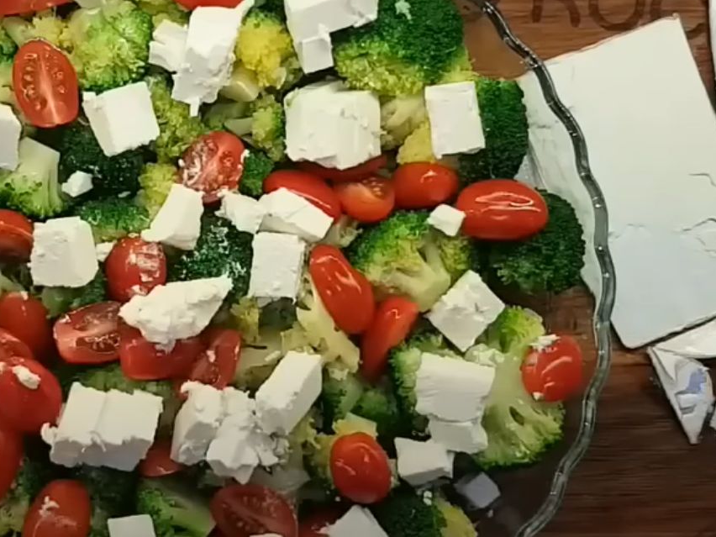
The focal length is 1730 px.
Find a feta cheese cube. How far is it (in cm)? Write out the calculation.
Pixel: (176, 309)
Edge pixels: (128, 324), (231, 288)
Size in the image = sqrt((231 - 128)**2 + (324 - 288)**2) = 109 px
True size ~ 3.6 cm
Distance = focal length * true size / size in the image = 1730 * 3.6 / 109 = 57.1 cm
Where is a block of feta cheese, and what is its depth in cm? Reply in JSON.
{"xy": [207, 54], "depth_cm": 59.4}
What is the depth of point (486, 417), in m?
0.61
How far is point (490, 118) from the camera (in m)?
0.61
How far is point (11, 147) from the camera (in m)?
0.59
